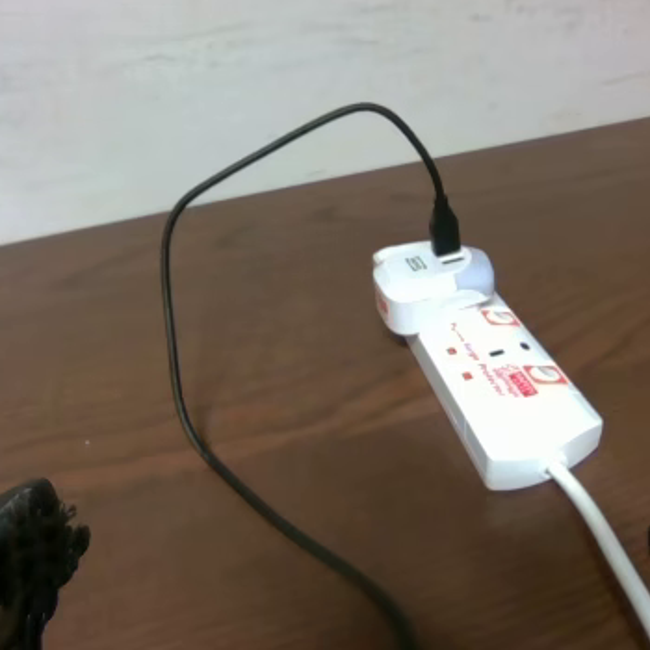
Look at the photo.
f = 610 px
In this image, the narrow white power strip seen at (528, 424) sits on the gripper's right.
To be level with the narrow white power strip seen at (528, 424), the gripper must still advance 16.3 cm.
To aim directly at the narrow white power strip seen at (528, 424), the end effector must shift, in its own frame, down.
